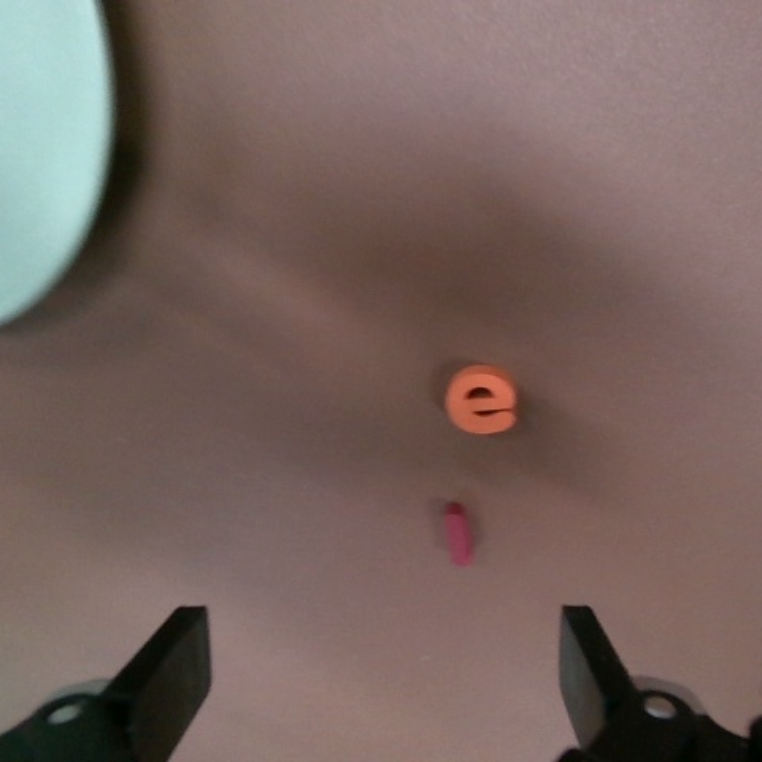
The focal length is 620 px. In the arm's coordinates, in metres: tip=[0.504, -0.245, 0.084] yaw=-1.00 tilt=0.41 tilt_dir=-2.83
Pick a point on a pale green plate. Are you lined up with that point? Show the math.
Pale green plate: pixel (11, 75)
Going straight down, the gripper lands at: (421, 437)
Error right in the image ≈ -0.129 m
Error up in the image ≈ 0.132 m
Image right, in the arm's axes = (cos(yaw), sin(yaw)) = (cos(-1.00), sin(-1.00)) = (0.540, -0.841)
Image up, in the arm's axes = (-sin(yaw), cos(yaw)) = (0.841, 0.540)
Move = error right × image right + error up × image up = -0.129 × (0.540, -0.841) + 0.132 × (0.841, 0.540) = (0.041, 0.180) m
Target = tip + move = (0.504, -0.245) + (0.041, 0.180) = (0.545, -0.065) m
Length of the move = √(0.041² + 0.180²) = 0.185 m
Lined up (within 0.02 m)? 0.185 ≥ 0.02, so no
